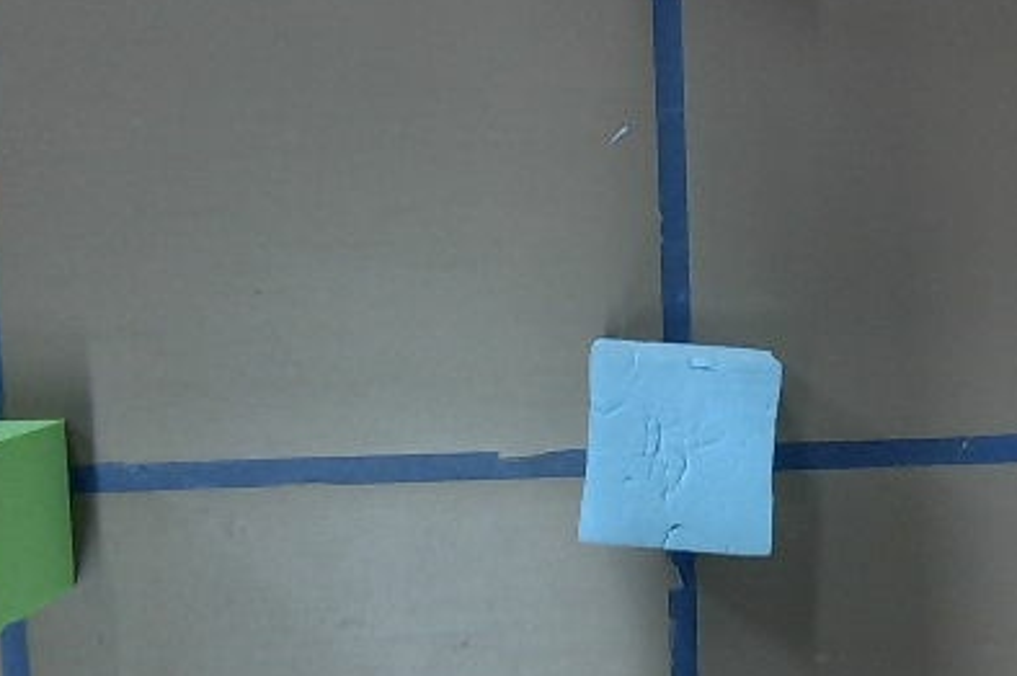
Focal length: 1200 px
Across, is the block @ x=682, y=416 bigger than 3 inches?
No.
In this picture, how far from the camera is the block @ x=682, y=416? Measure in inches.
14.2 inches.
